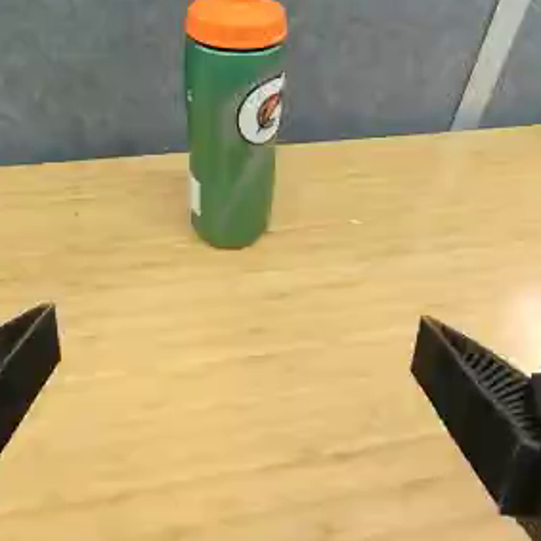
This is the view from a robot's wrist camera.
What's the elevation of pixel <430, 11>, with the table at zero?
approx. 144 mm

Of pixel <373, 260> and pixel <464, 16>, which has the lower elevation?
pixel <373, 260>

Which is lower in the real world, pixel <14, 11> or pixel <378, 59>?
pixel <378, 59>

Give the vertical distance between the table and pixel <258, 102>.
approx. 146 mm

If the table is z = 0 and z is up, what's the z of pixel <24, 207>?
approx. 0 mm

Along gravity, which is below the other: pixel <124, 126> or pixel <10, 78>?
pixel <124, 126>

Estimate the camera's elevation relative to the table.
approx. 297 mm

